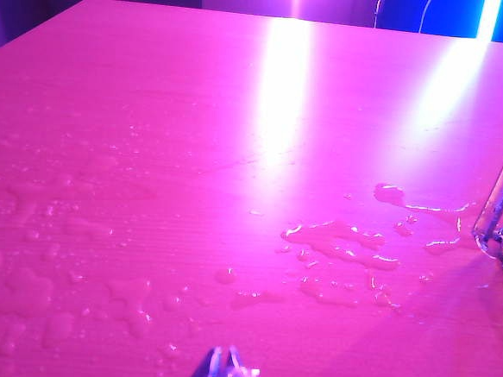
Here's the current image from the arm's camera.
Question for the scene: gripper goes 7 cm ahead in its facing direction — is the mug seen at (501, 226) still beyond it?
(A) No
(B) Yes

(B)

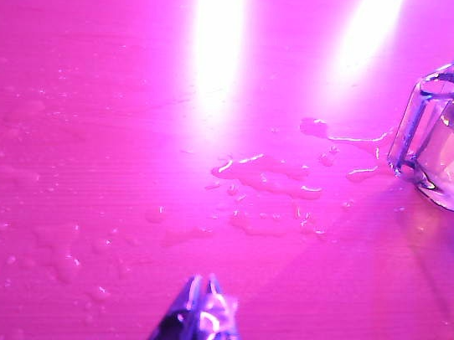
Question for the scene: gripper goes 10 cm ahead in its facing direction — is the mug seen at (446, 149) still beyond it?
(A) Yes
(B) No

(A)

